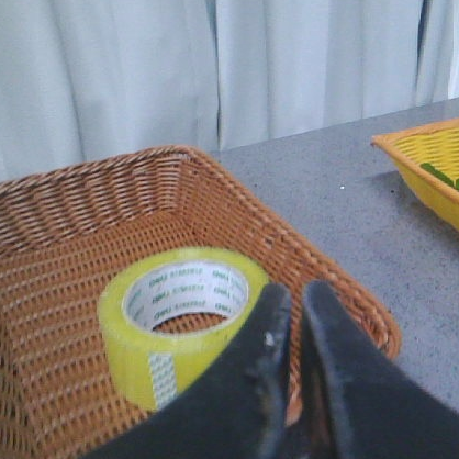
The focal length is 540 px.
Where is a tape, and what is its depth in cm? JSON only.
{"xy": [153, 364], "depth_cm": 30.8}
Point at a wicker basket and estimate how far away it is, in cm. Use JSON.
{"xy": [35, 245], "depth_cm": 47.8}
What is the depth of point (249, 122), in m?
0.697
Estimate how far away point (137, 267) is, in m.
0.377
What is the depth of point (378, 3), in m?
0.753
